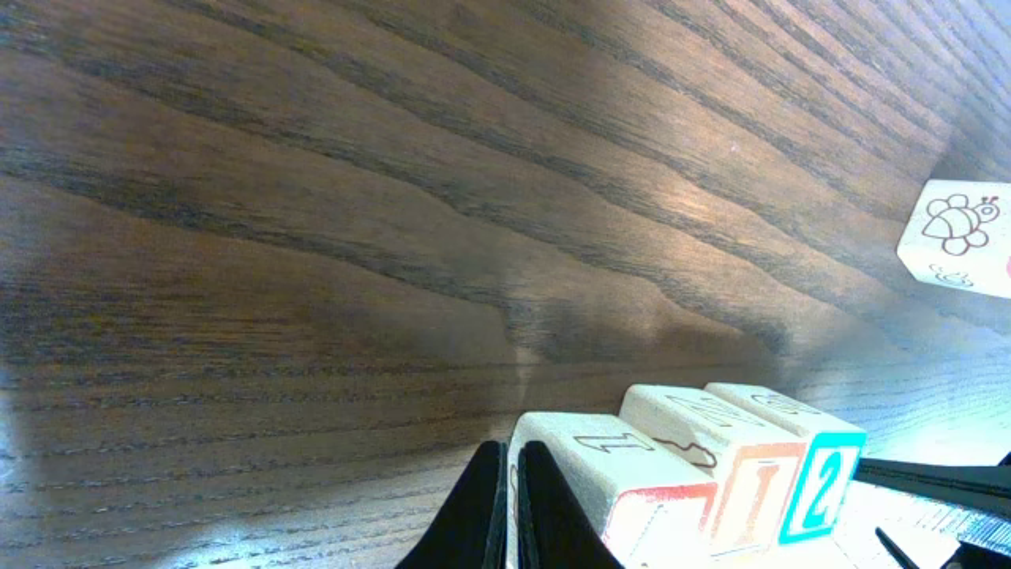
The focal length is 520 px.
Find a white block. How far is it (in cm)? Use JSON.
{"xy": [956, 237], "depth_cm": 17.0}
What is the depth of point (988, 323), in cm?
26.1
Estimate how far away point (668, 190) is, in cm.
11.6
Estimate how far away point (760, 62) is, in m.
0.122
